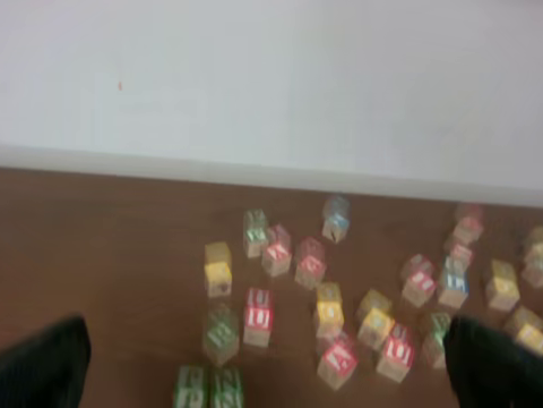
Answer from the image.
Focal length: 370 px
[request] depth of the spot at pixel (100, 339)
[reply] Somewhere near 397 mm.
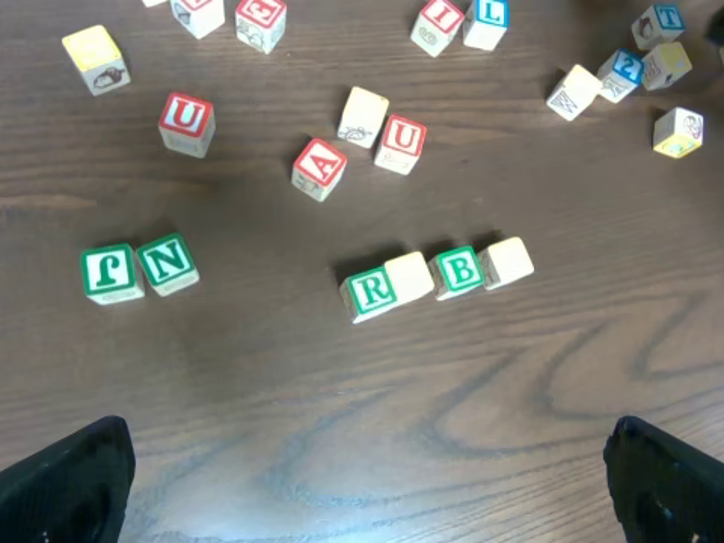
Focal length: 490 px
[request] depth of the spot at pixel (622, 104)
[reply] Somewhere near 471 mm.
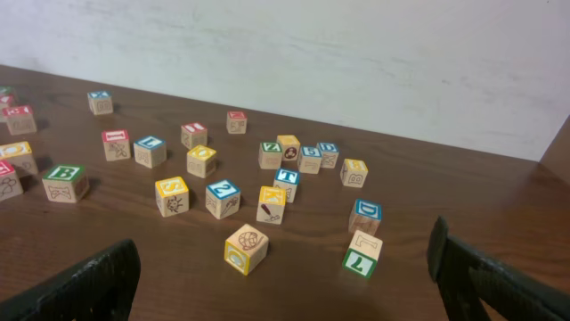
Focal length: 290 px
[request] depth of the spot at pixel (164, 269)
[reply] Somewhere near 268 mm.
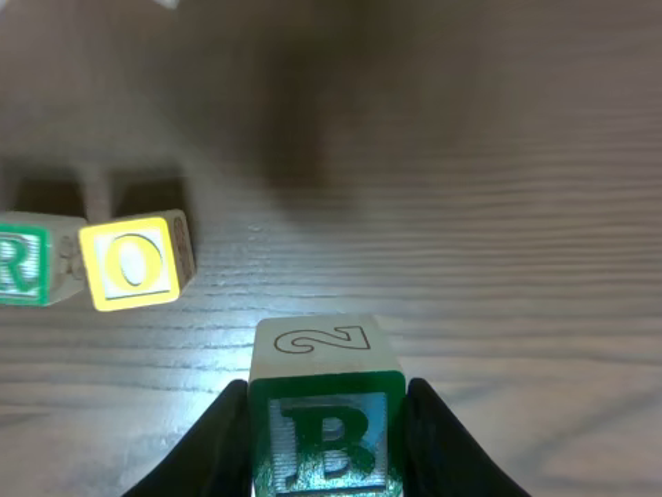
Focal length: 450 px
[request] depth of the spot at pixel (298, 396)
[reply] Somewhere near 78 mm.
